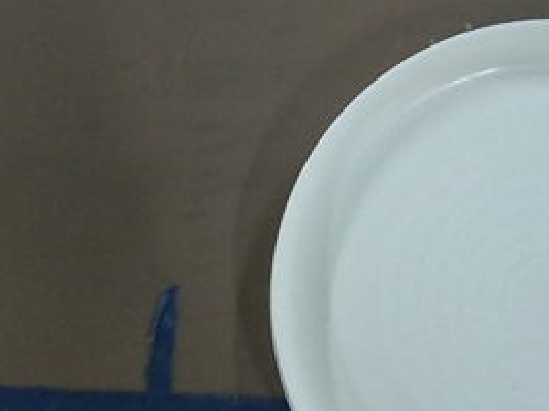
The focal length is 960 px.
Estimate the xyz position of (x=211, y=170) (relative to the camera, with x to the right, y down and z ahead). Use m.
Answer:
(-0.021, -0.012, 0.326)

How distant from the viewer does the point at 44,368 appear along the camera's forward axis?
32.3cm

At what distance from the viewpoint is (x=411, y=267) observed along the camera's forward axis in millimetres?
319

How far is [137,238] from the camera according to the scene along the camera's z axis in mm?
325

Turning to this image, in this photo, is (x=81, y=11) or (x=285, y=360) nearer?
(x=285, y=360)

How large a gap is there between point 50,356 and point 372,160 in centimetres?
12.5

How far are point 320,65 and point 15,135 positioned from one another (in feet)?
0.35

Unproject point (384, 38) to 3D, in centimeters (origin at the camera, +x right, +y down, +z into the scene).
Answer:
(3.8, -5.8, 32.8)

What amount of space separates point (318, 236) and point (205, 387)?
0.06 metres

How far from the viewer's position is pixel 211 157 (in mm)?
326

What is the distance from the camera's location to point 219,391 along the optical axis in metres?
0.32

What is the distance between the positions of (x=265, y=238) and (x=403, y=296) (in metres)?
0.05

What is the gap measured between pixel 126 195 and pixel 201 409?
76 millimetres

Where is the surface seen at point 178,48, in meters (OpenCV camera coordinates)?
(-0.033, -0.054, 0.328)

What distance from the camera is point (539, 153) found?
1.055ft

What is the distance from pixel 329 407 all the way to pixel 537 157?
108 millimetres

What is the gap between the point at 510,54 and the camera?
12.43 inches

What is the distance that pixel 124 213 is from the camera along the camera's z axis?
1.067 feet

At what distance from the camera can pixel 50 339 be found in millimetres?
323
